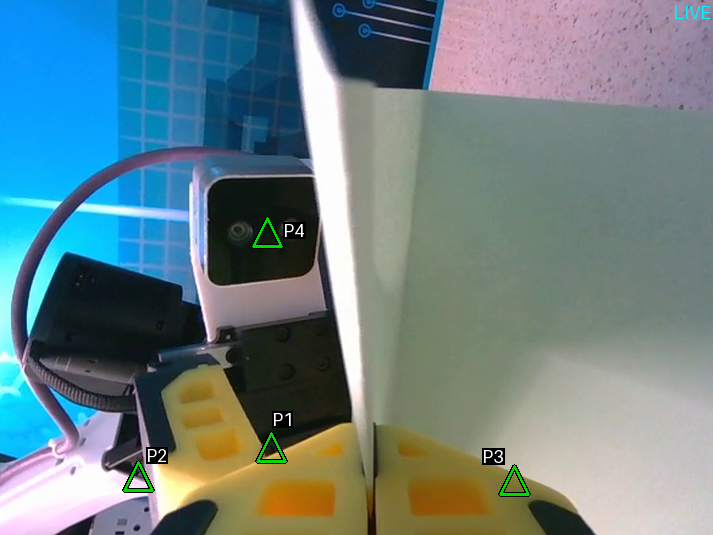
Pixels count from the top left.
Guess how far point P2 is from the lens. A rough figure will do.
30cm

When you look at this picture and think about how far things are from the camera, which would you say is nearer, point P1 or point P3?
Point P3

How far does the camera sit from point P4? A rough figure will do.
18cm

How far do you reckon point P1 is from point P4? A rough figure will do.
8cm

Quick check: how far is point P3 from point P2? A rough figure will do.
30cm

